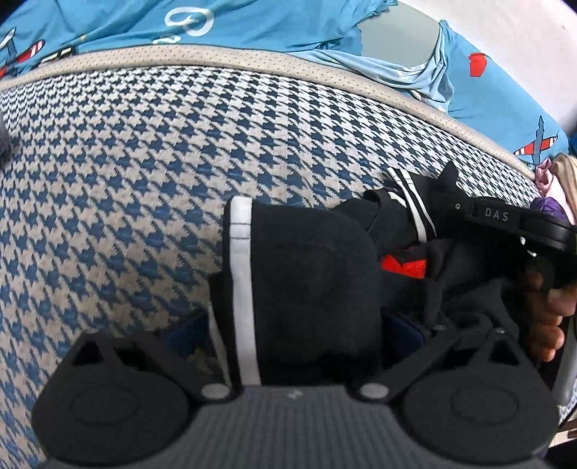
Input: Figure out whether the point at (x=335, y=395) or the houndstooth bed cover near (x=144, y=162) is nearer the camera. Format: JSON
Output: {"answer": "point at (x=335, y=395)"}
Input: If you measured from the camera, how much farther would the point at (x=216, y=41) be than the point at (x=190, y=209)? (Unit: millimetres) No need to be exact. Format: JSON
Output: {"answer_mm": 93}
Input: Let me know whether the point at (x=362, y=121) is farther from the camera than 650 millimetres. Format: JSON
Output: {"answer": false}
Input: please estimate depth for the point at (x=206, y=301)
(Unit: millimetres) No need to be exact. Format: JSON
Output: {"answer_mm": 161}
